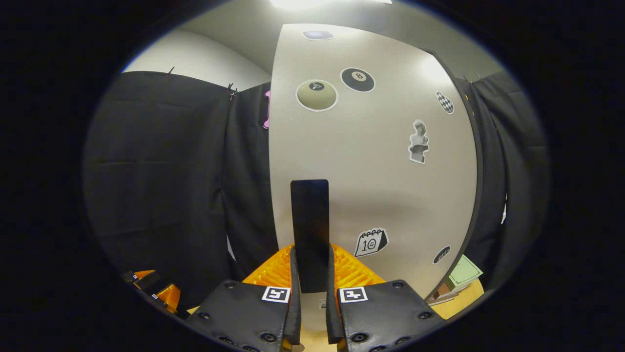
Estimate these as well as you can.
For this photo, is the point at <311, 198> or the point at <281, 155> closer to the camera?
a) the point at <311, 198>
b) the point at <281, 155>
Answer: a)
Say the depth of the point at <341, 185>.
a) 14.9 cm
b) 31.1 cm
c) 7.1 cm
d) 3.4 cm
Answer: a)
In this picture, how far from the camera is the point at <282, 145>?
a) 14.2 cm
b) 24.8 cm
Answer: a)
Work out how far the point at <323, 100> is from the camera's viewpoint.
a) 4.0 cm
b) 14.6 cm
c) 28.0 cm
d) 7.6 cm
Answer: b)
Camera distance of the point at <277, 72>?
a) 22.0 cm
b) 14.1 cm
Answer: b)
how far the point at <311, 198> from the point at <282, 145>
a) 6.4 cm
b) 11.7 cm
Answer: a)
